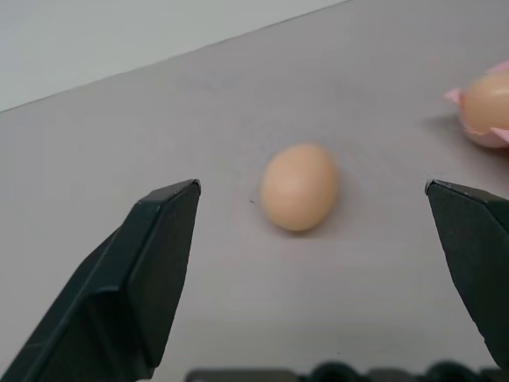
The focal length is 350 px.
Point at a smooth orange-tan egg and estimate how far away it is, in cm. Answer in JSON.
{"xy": [301, 177], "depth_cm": 16.9}
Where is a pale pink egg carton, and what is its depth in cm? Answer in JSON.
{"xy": [498, 138], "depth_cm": 18.8}
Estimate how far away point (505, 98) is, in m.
0.187
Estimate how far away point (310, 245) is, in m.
0.181
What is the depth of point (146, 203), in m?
0.076
